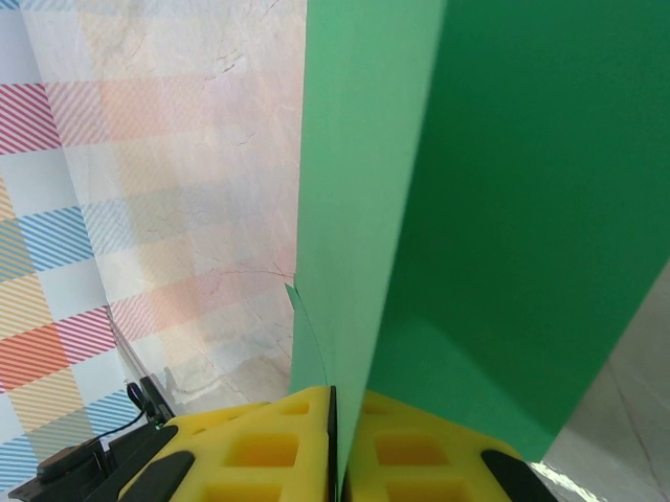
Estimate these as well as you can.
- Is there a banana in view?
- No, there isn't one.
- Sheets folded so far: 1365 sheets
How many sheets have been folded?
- 1365 sheets
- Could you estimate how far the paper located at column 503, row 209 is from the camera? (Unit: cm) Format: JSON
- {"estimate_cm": 7.6}
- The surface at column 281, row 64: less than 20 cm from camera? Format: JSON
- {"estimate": true}
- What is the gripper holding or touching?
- It appears to be gripping the edge of a green, paper-like sheet.
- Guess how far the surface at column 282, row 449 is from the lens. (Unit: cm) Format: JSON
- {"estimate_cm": 6.8}
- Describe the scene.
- A yellow gripper with black parts is at a folded sheet of green, paper-like material. To the left is a colourful checked surface, partly covered by a thin, see-through sheet. A pale grey surface shows at the lower right.
